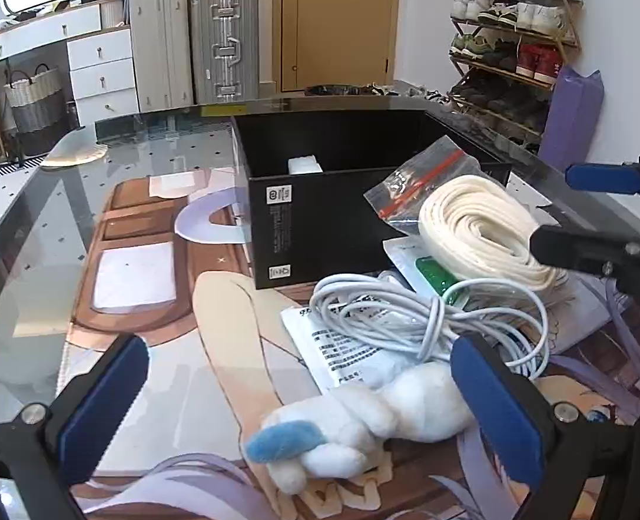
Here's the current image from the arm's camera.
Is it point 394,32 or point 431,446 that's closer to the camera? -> point 431,446
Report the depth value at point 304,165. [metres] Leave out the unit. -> 0.268
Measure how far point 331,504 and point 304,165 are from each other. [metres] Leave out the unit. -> 0.226
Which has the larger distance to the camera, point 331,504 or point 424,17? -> point 424,17
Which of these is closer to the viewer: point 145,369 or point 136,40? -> point 145,369
